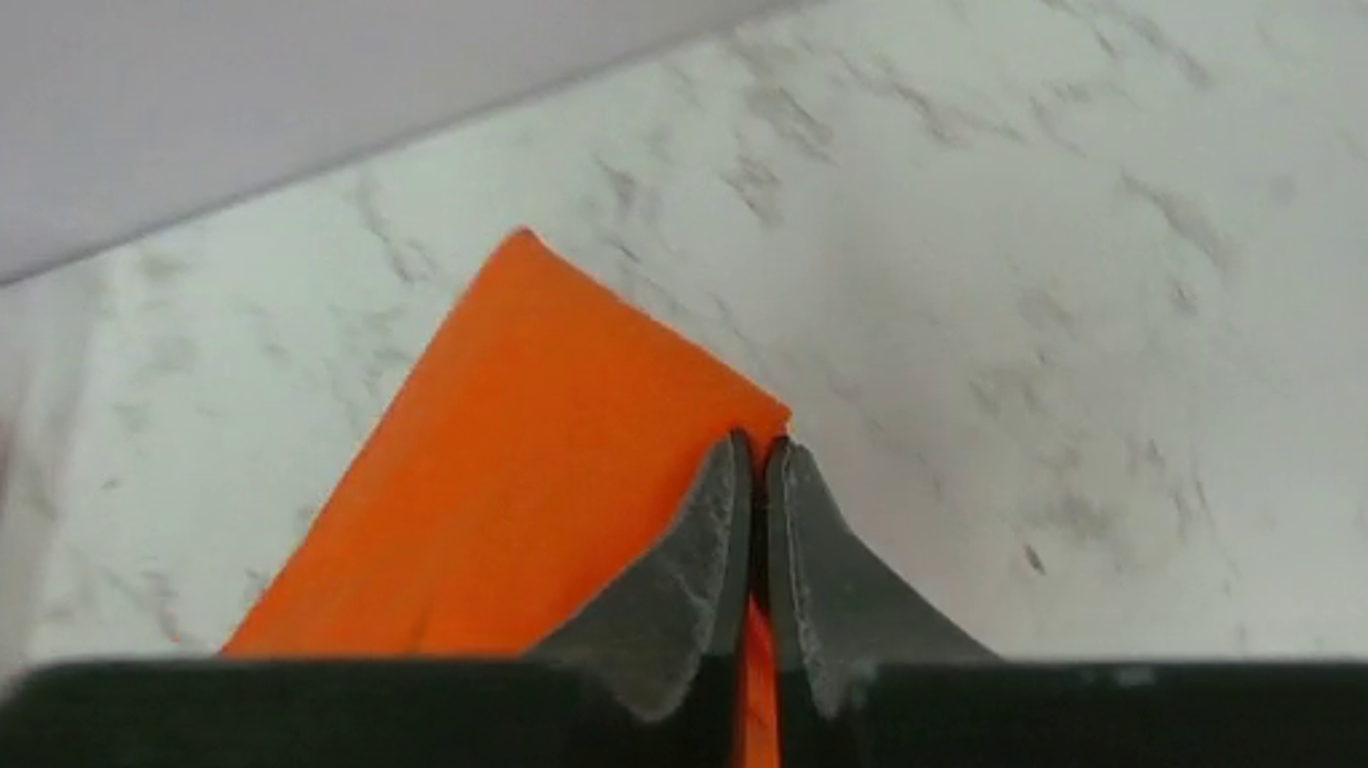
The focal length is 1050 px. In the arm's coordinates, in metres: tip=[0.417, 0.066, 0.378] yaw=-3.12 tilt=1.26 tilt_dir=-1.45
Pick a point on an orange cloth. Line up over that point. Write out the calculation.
Orange cloth: pixel (531, 456)
Going straight down, the gripper lands at: (1003, 654)
Offset right in the image ≈ -0.045 m
Offset up in the image ≈ 0.009 m
Image right, in the arm's axes = (cos(yaw), sin(yaw)) = (cos(-3.12), sin(-3.12)) = (-1.000, -0.022)
Image up, in the arm's axes = (-sin(yaw), cos(yaw)) = (0.022, -1.000)
Move = offset right · image right + offset up · image up = -0.045 · (-1.000, -0.022) + 0.009 · (0.022, -1.000) = (0.045, -0.008) m
Target = tip + move = (0.417, 0.066) + (0.045, -0.008) = (0.462, 0.058) m
Distance to move = √(0.045² + (-0.008)²) = 0.046 m
Lined up already (within 0.02 m)? 0.046 ≥ 0.02, so no
